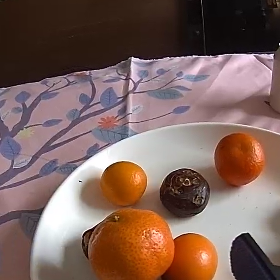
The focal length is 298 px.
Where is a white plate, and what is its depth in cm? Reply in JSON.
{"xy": [275, 193], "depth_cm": 23.2}
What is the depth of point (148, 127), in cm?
35.1
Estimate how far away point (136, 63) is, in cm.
52.1
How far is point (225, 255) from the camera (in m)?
0.193
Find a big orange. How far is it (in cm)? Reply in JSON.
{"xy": [131, 248], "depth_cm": 14.1}
